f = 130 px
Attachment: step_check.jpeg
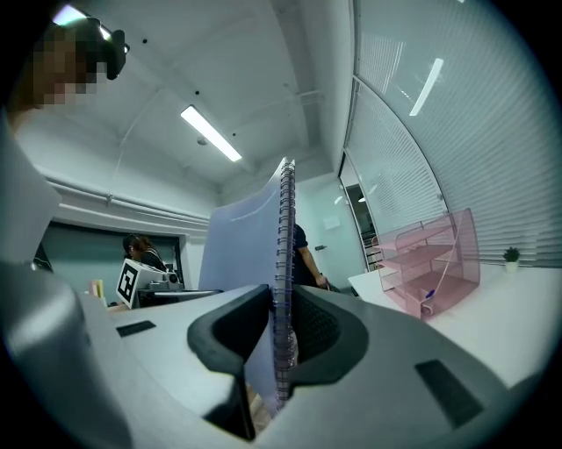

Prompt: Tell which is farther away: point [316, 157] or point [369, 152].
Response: Point [316, 157].

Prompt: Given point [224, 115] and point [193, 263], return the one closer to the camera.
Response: Point [224, 115].

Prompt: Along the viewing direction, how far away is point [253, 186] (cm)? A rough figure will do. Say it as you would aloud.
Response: Three hundred five centimetres.

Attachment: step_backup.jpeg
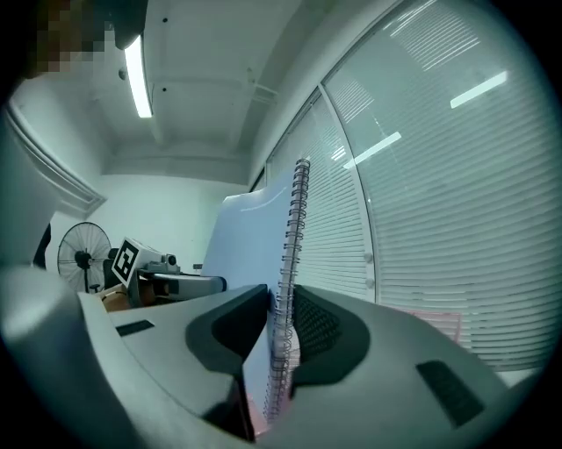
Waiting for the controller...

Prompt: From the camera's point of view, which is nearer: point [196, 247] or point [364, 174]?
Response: Point [364, 174].

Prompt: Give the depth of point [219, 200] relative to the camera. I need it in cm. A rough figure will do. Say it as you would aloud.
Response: Two hundred two centimetres.

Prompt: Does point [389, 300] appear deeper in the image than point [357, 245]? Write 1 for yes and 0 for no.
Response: 0

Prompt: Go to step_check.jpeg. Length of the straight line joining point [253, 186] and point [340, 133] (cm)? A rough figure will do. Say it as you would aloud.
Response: Two hundred thirteen centimetres.

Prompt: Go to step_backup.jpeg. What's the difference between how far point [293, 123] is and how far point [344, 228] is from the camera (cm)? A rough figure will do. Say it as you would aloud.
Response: Forty-four centimetres.

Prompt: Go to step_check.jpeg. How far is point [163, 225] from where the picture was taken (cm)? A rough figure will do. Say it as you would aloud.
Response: One hundred seventy-eight centimetres.

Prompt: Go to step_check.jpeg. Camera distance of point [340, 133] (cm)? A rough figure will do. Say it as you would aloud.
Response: One hundred fifty-two centimetres.

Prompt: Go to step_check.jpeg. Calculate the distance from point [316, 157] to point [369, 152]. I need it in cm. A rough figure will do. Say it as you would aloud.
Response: One hundred seventy-three centimetres.

